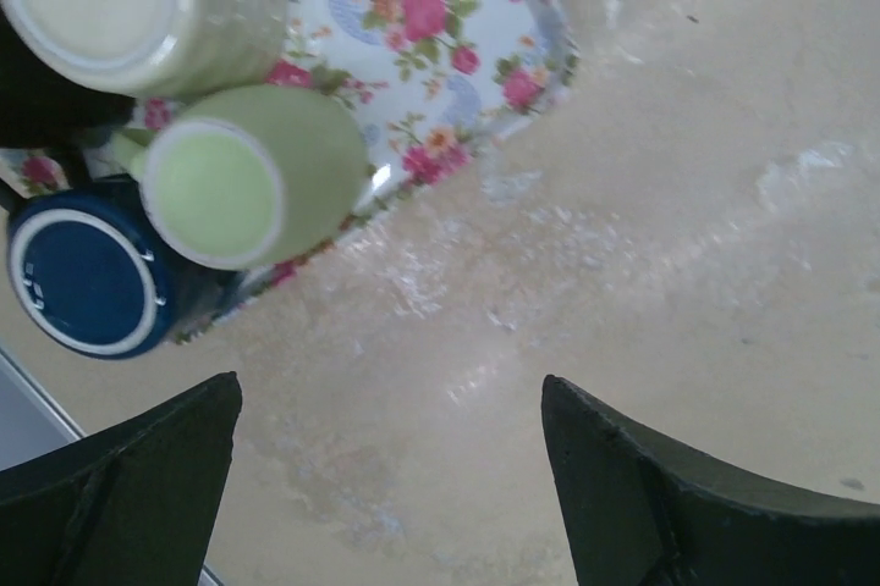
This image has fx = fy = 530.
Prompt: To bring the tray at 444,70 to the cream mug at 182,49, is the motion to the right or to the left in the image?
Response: Left.

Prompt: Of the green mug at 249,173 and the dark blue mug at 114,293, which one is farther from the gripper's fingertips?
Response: The dark blue mug.

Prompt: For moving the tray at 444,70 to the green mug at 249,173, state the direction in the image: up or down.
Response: Down.

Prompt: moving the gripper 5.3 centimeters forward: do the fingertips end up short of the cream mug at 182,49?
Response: Yes.

